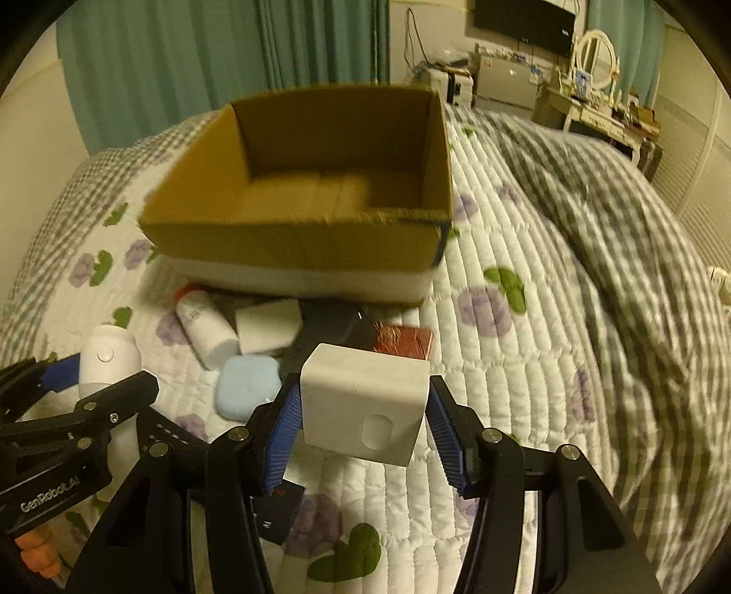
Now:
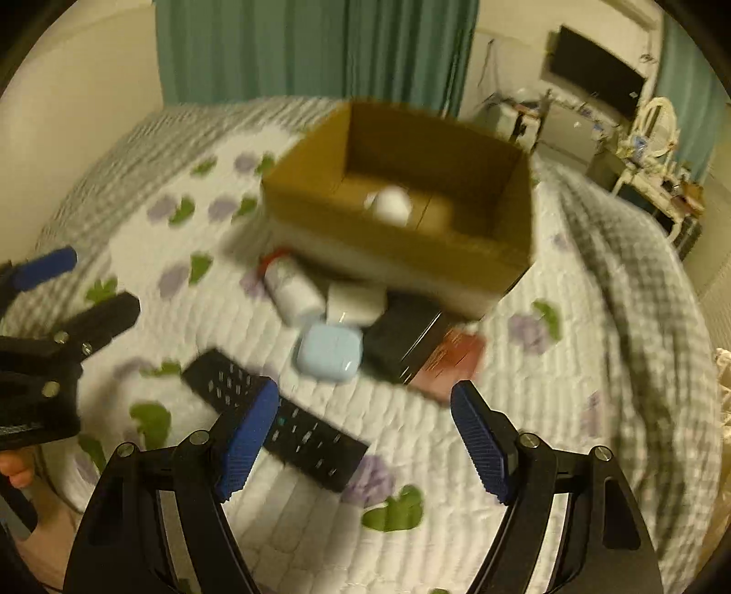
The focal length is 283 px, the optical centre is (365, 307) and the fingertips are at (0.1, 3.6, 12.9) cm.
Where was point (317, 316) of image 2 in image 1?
[232, 350]
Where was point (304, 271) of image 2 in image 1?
[214, 303]
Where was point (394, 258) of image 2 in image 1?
[299, 260]
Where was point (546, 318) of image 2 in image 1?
[505, 287]
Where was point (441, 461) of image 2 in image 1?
[398, 488]
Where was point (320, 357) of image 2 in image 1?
[237, 395]
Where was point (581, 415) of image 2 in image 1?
[568, 399]
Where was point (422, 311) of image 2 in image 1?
[340, 316]
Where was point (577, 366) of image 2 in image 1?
[553, 338]
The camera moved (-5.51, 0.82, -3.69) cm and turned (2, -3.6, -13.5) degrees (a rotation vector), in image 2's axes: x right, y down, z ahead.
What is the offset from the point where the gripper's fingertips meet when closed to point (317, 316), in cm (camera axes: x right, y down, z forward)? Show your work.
Match in image 1: (232, 350)
Lens distortion: too large to triangulate
Depth by eye ≈ 24.0 cm
Right of the camera = (x - centre x) * depth / focal length = (317 - 365) * 24.0 / 283 = -4.1 cm
Down from the camera = (y - centre y) * depth / focal length = (316 - 307) * 24.0 / 283 = 0.8 cm
Offset = (right, down, depth) - fingertips = (-4.1, 0.8, 24.0) - (0.1, 3.6, 12.9) = (-4.2, -2.8, 11.1) cm
Between the fingers? no
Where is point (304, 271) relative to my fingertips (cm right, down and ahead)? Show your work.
Match in image 1: (214, 303)
Lens distortion: too large to triangulate
Depth by eye ≈ 25.9 cm
Right of the camera = (x - centre x) * depth / focal length = (304 - 365) * 25.9 / 283 = -5.6 cm
Down from the camera = (y - centre y) * depth / focal length = (271 - 307) * 25.9 / 283 = -3.3 cm
Offset = (right, down, depth) - fingertips = (-5.6, -3.3, 25.9) - (0.1, 3.6, 12.9) = (-5.7, -6.9, 13.0) cm
Between the fingers? no
